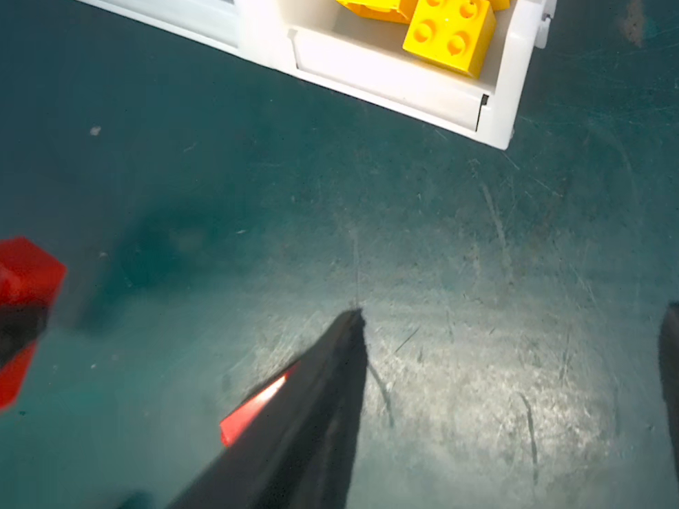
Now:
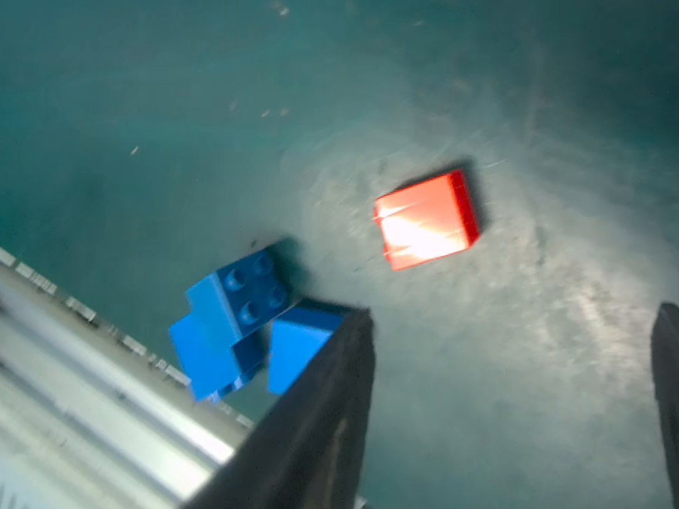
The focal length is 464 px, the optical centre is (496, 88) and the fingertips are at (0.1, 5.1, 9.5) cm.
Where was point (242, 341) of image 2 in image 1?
out of view
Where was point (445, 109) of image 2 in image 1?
[280, 304]
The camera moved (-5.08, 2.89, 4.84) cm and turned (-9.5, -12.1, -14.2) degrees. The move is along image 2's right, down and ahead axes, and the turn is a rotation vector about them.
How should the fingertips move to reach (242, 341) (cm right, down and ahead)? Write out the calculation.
In image 1: out of view, so can't triangulate
Depth ≈ 23.4 cm
Right of the camera ≈ -12.9 cm
Down from the camera ≈ 11.9 cm
Offset = (right, down, depth) − fingertips = (-12.9, 11.9, 23.4) − (0.1, 5.1, 9.5) = (-13.0, 6.8, 13.9) cm
Between the fingers? no
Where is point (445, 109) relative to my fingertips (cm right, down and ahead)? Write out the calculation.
In image 1: (280, 304)
Lens distortion: small
Corrected for the turn = (280, 304) rotated by (9.5, 12.1, 14.2) degrees = (366, 165)
Shift in x = 366 − 445 = -79 px
Pixels from centre = 366 − 496 = -130 px
Depth = (focal length × move right − pixels from centre × move ahead) ÷ shift = (464 × (-5.08) − (-130) × 4.84) ÷ (-79) = (-2357.12 − (-629.2)) ÷ (-79) = -1727.92 ÷ (-79) = 21.9 cm
Right of the camera = (x − centre x) × depth ÷ focal length = (445 − 496) × 21.9 ÷ 464 = -2.4 cm
Down from the camera = (y − centre y) × depth ÷ focal length = (109 − 88) × 21.9 ÷ 464 = 1.0 cm
Offset = (right, down, depth) − fingertips = (-2.4, 1.0, 21.9) − (0.1, 5.1, 9.5) = (-2.5, -4.1, 12.4) cm
Between the fingers? no
